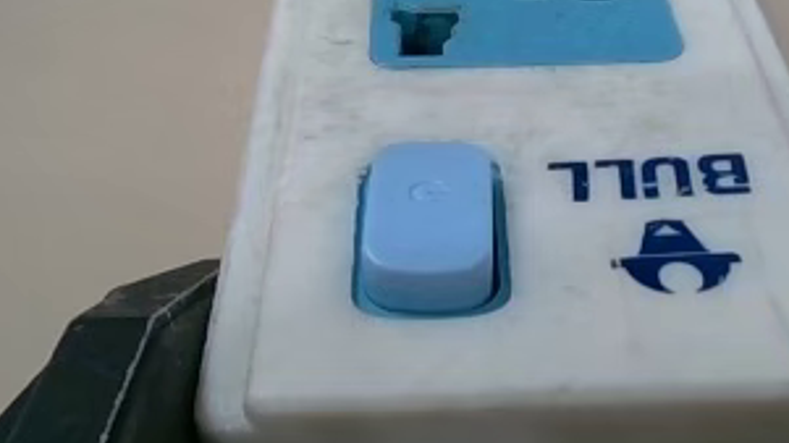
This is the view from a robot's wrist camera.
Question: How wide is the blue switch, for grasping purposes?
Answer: 1.0 cm

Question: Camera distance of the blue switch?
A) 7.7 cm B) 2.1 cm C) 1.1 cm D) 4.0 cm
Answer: A) 7.7 cm

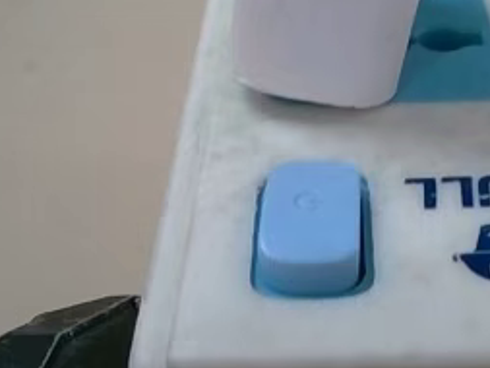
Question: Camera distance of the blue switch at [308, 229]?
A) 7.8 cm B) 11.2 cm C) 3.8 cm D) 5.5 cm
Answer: A) 7.8 cm

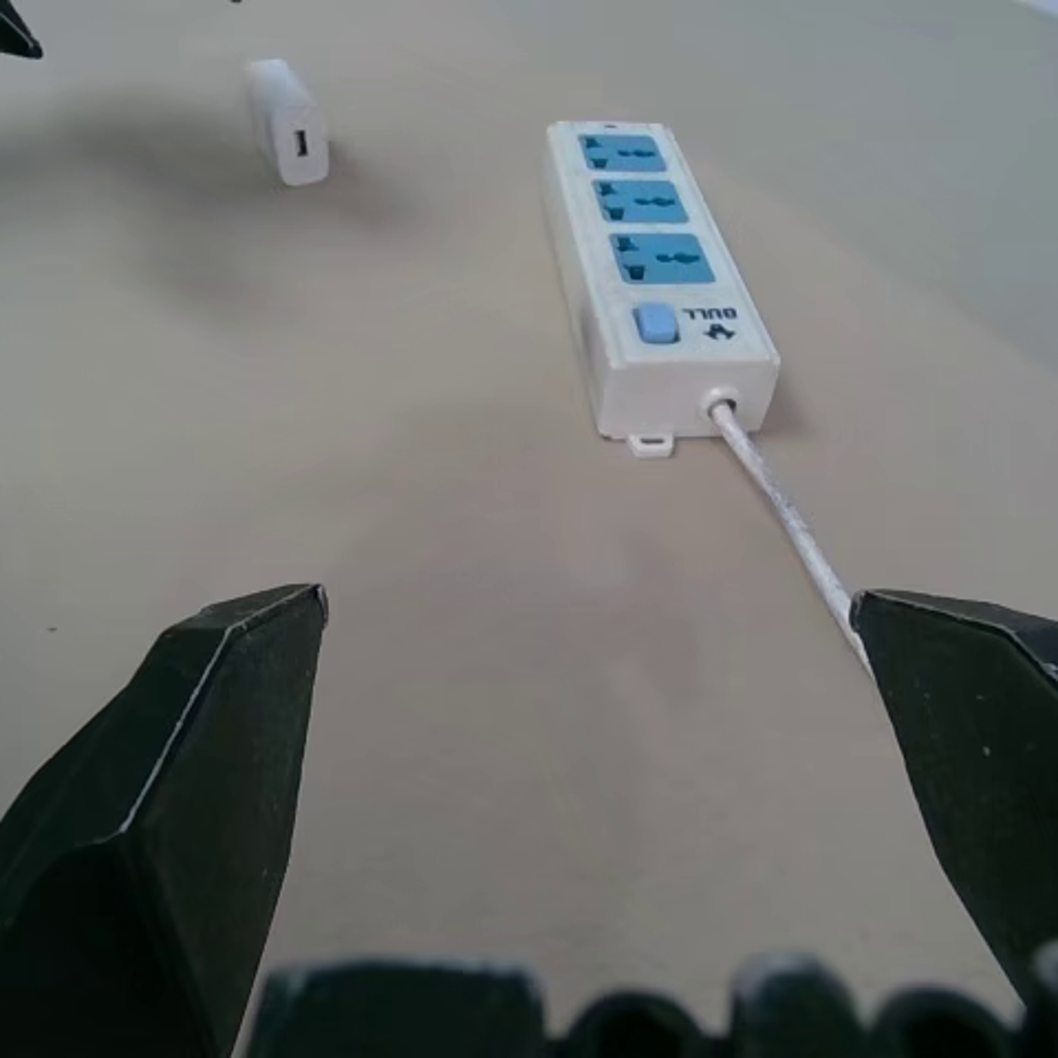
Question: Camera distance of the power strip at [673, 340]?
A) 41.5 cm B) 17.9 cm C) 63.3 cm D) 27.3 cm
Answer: D) 27.3 cm

